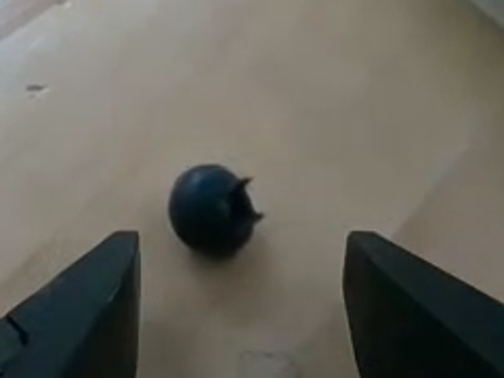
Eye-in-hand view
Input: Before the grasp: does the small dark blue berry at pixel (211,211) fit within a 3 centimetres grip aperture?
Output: Yes.
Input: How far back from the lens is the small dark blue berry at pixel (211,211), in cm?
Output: Depth: 11.9 centimetres.
